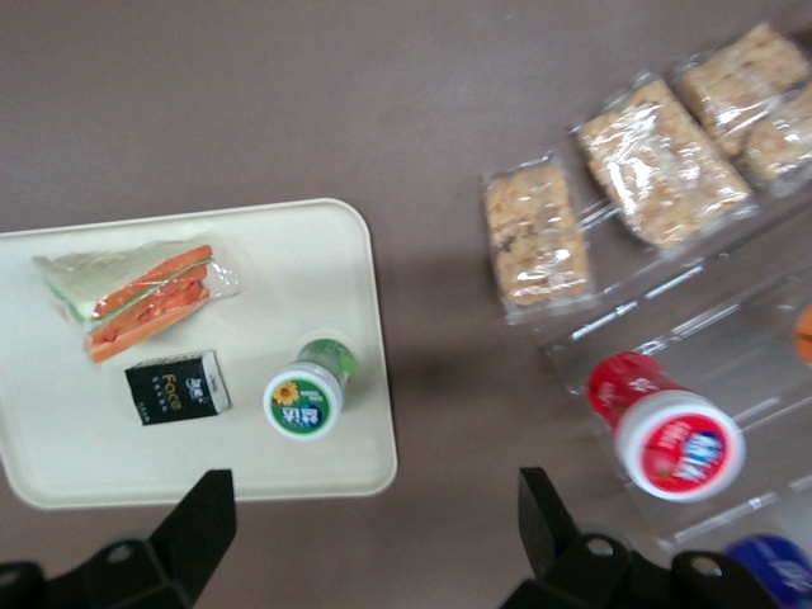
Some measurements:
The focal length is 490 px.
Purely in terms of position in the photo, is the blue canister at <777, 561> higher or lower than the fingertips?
lower
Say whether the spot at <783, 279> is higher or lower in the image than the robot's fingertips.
higher
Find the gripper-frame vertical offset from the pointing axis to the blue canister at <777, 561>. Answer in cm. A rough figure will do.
9 centimetres down
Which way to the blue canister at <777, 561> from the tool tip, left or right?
right
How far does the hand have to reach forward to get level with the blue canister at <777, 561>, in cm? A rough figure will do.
9 centimetres
